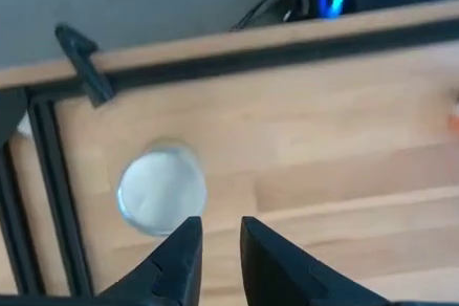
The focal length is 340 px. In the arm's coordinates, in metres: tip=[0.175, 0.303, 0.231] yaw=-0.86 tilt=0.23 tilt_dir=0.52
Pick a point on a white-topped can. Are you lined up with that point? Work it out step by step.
White-topped can: pixel (160, 188)
Spot straight below the gripper: (194, 172)
Gap right in the picture ≈ -0.026 m
Gap up in the picture ≈ -0.012 m
Picture right, in the arm's axes = (cos(yaw), sin(yaw)) = (cos(-0.86), sin(-0.86)) = (0.652, -0.758)
Picture up, in the arm's axes = (-sin(yaw), cos(yaw)) = (0.758, 0.652)
Move = gap right · picture right + gap up · picture up = -0.026 · (0.652, -0.758) + (-0.012) · (0.758, 0.652) = (-0.026, 0.012) m
Target = tip + move = (0.175, 0.303) + (-0.026, 0.012) = (0.149, 0.315) m
Length of the move = √((-0.026)² + 0.012²) = 0.029 m
Lined up (within 0.02 m)? 0.029 ≥ 0.02, so no
